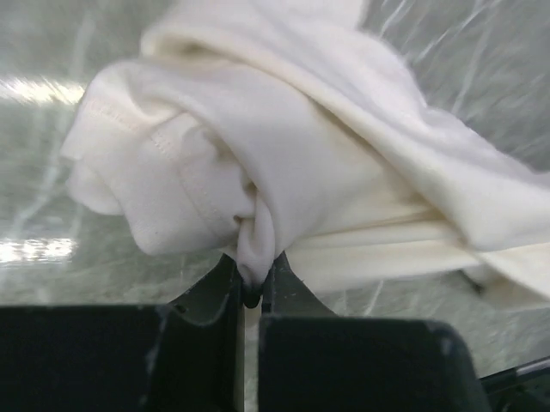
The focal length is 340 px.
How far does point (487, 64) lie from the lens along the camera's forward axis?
0.313 metres

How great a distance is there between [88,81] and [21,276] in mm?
124

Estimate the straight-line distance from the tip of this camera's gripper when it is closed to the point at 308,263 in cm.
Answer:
9.0

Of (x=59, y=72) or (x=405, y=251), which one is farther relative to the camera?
(x=405, y=251)

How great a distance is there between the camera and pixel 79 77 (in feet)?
0.632

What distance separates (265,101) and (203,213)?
0.061 metres

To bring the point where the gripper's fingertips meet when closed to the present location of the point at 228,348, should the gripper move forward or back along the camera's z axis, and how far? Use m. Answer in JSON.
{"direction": "back", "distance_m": 0.091}

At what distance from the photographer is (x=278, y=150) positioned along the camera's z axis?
0.496 ft

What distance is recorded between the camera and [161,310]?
3.4 centimetres

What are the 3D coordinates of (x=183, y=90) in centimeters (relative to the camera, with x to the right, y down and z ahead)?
(-3.8, -4.9, 13.9)

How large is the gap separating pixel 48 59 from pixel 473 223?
0.892 ft

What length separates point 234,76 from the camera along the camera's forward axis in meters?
0.160

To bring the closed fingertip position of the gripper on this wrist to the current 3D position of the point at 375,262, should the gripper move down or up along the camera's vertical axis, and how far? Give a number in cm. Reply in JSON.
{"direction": "down", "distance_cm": 2.1}

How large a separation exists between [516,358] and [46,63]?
0.574m

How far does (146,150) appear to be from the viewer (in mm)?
141

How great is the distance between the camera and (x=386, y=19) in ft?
0.858

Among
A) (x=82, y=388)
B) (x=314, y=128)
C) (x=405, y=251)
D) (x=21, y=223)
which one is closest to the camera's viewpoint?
(x=82, y=388)

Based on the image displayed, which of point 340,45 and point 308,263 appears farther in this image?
point 308,263

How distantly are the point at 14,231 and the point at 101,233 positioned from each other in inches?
1.83

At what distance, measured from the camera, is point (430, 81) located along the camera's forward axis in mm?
291

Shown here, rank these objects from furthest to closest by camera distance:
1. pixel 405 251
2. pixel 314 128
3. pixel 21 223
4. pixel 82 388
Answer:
pixel 405 251
pixel 21 223
pixel 314 128
pixel 82 388

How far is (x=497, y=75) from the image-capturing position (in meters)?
0.320

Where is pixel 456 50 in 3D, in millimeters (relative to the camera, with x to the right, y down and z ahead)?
(162, -140, 295)

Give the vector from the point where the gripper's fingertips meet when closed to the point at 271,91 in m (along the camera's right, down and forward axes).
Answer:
(0.005, -0.074, 0.012)

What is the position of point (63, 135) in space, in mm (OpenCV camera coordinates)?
(-123, -43, 194)

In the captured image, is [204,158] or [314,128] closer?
[204,158]

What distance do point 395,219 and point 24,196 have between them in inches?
9.07
